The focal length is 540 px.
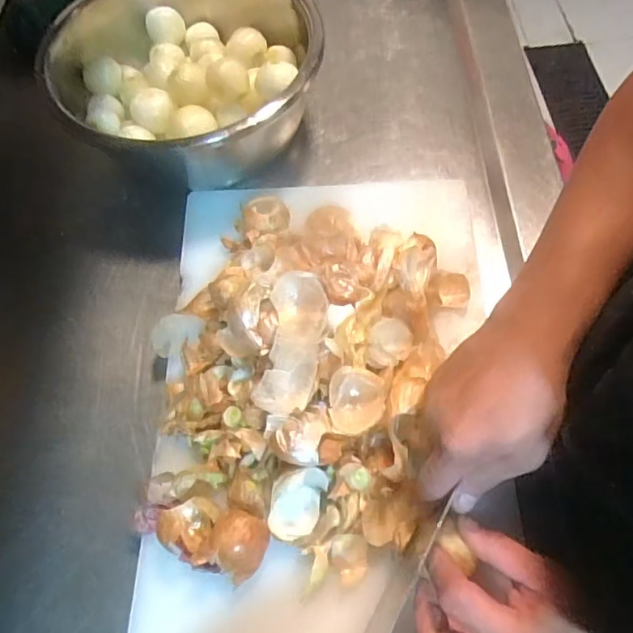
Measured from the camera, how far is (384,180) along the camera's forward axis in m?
0.61

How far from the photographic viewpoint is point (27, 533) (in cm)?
47.2

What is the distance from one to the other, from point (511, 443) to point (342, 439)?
0.444 ft

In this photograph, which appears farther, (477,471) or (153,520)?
(153,520)

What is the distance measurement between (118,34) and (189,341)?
440mm

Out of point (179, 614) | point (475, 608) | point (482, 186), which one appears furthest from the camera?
point (482, 186)

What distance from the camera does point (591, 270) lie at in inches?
12.81

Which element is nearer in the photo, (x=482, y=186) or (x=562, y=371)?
(x=562, y=371)

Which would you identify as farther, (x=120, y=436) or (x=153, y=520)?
(x=120, y=436)

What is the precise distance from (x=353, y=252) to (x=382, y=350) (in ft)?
0.35

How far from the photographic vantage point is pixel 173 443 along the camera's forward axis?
0.48 metres

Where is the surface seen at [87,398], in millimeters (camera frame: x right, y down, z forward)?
(-216, 77, 525)

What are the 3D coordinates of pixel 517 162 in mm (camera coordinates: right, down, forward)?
(217, -166, 568)

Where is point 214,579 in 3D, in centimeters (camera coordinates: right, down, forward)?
(-7.9, 20.2, 42.8)

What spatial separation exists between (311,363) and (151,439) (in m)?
0.17

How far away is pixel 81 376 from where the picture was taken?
536mm

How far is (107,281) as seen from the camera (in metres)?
0.57

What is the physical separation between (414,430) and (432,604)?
128 mm

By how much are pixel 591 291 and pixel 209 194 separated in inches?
16.18

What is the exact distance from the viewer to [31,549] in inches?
18.37

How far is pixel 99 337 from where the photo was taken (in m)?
0.55

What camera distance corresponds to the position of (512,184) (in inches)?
22.14

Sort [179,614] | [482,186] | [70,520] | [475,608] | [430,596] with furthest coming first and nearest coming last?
[482,186] → [70,520] → [179,614] → [430,596] → [475,608]
